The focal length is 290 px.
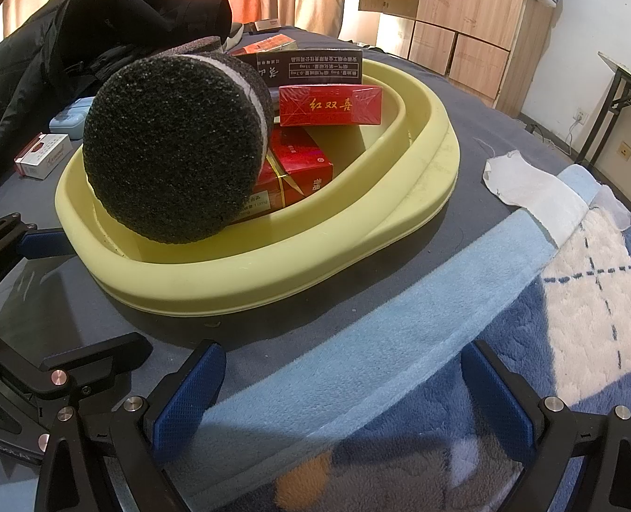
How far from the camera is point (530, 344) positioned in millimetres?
99

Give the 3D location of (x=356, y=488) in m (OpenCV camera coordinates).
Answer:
(0.011, 0.077, 0.072)

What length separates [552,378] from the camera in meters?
0.087

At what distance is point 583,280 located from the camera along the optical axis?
0.116m

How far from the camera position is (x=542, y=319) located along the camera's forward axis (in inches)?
4.15

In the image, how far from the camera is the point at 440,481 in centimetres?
7.2

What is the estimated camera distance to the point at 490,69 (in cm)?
120.8

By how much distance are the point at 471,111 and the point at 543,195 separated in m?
0.151

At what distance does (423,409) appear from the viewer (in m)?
0.089

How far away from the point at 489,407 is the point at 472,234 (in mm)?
90

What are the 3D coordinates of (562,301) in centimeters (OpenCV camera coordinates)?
(12.8, 2.3, 11.0)

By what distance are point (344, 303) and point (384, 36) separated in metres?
2.430

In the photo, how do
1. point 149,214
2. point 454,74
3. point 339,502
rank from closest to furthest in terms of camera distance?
point 339,502, point 149,214, point 454,74

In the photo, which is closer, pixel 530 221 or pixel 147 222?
pixel 147 222

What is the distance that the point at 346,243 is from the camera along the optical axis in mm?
95

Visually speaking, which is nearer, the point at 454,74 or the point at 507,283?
the point at 507,283

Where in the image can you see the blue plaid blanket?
(597, 316)
